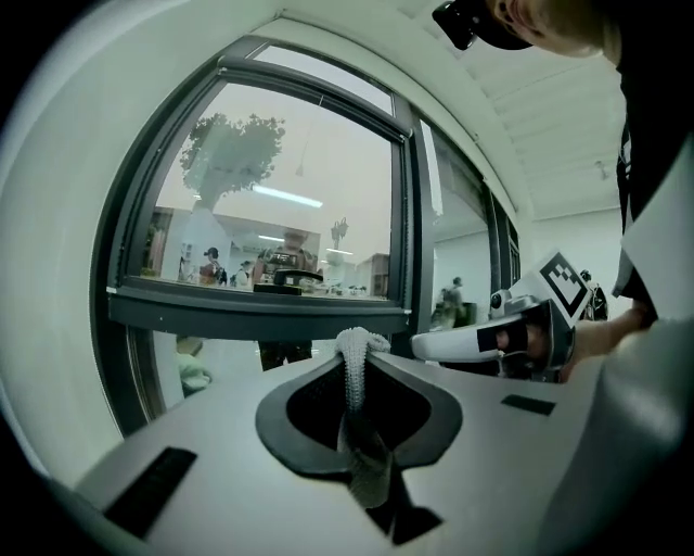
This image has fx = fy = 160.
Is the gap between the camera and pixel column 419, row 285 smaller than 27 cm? No.
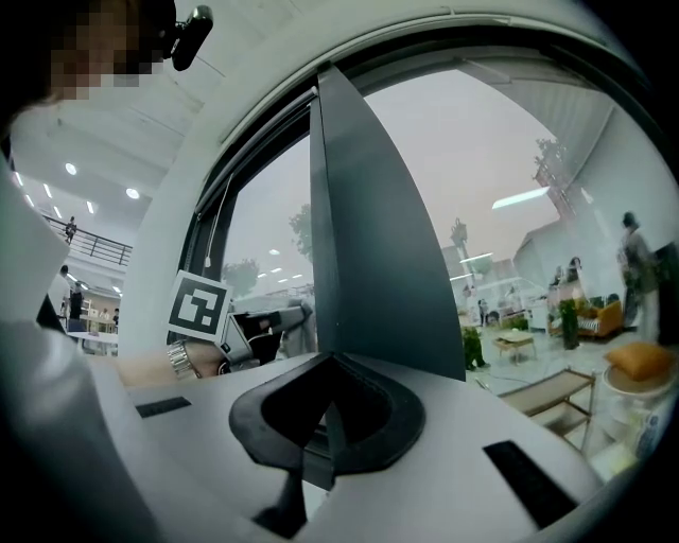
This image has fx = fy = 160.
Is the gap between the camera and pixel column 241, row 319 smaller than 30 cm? Yes.
